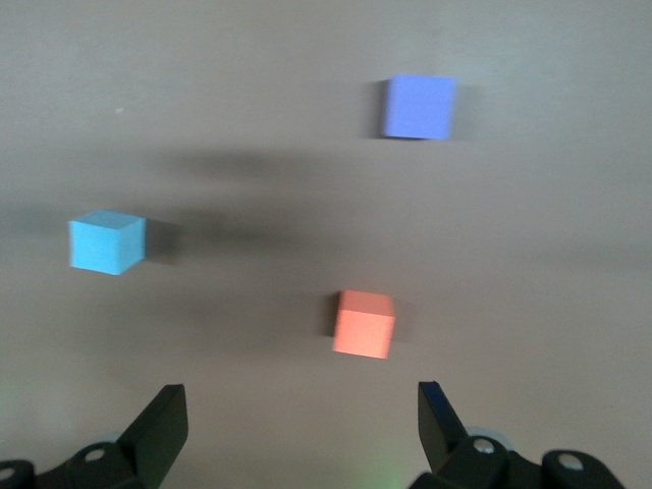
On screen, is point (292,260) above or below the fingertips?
Above.
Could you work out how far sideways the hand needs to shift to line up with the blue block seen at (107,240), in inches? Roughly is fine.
Left by 10 inches.
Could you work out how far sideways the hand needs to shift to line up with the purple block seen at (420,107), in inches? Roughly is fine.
Right by 4 inches.
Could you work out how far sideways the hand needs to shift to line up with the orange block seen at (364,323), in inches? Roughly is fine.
Right by 2 inches.
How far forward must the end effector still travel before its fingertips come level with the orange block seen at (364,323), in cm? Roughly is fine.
About 31 centimeters.
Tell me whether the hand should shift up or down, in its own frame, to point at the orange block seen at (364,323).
Down.
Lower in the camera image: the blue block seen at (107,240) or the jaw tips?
The jaw tips.
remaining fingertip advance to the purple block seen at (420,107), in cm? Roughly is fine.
About 25 centimeters.
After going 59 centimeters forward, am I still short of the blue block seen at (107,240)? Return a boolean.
False
